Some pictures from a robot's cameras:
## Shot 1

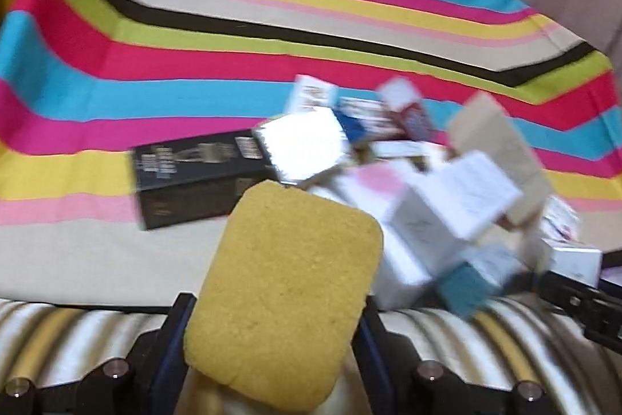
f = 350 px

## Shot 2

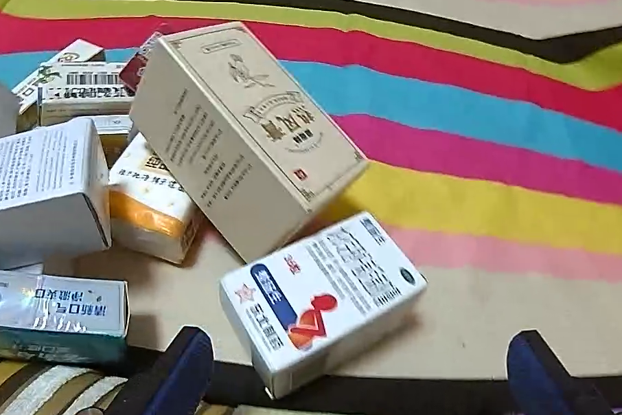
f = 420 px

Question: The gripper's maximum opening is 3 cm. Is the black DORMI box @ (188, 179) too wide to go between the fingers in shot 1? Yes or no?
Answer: Yes.

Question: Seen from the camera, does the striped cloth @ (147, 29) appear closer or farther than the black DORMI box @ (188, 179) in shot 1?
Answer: Farther.

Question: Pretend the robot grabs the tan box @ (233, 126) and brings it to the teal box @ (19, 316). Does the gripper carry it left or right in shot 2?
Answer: Left.

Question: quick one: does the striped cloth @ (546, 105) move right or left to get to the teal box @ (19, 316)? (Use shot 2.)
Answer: Left.

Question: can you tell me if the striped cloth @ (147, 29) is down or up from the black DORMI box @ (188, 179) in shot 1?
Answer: Up.

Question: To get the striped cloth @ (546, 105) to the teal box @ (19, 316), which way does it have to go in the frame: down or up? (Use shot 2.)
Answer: Down.

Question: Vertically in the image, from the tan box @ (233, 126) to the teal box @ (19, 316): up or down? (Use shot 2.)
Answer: Down.

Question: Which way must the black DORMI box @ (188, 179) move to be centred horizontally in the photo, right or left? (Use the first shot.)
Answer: Right.

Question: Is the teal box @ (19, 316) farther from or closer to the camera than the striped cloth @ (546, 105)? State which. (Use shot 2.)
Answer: Closer.

